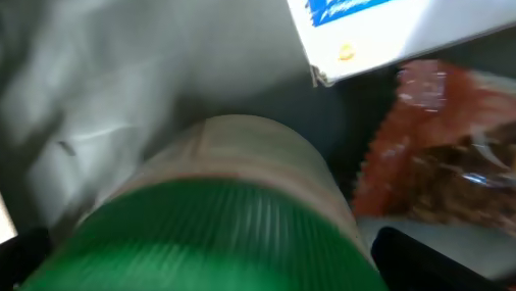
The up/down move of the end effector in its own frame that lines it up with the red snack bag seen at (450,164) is 0.8 inches up.
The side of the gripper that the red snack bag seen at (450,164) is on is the right.
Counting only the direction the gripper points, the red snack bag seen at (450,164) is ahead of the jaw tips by 0.4 inches.
